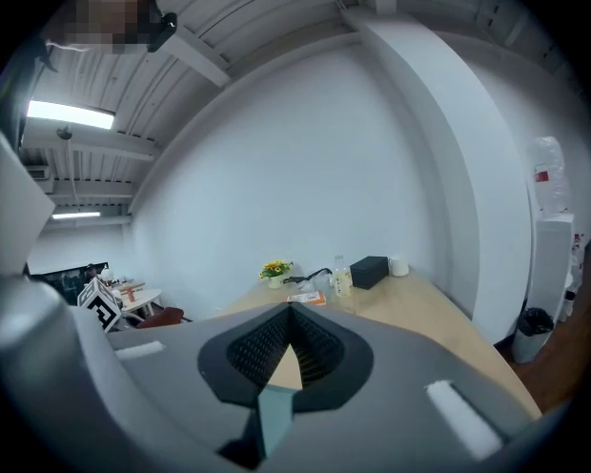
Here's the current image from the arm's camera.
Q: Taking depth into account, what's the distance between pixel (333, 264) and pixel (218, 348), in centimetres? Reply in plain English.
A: 94.8 cm
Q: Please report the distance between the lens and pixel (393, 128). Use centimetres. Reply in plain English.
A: Looks like 71.1 cm.
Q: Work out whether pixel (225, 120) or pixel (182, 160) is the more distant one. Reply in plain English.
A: Pixel (182, 160) is deeper.
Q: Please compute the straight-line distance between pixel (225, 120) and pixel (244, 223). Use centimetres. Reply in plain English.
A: Estimated: 108.8 cm.
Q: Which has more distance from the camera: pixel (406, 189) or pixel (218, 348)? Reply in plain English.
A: I think pixel (406, 189).
